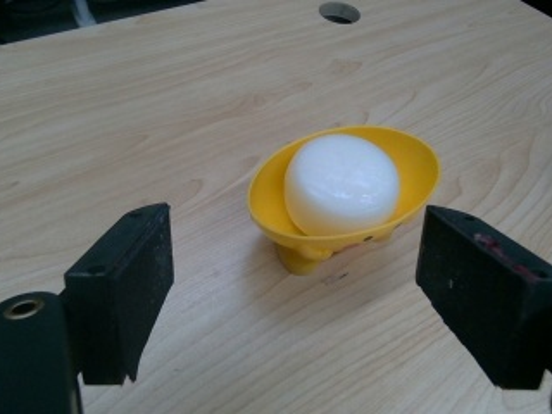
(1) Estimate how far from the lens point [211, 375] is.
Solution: 20.3 centimetres
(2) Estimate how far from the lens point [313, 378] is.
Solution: 20.8 centimetres
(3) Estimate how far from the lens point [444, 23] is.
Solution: 45.9 centimetres
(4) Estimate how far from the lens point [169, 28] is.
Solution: 38.8 centimetres
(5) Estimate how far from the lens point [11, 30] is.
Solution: 134.8 centimetres
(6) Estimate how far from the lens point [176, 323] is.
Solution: 21.6 centimetres
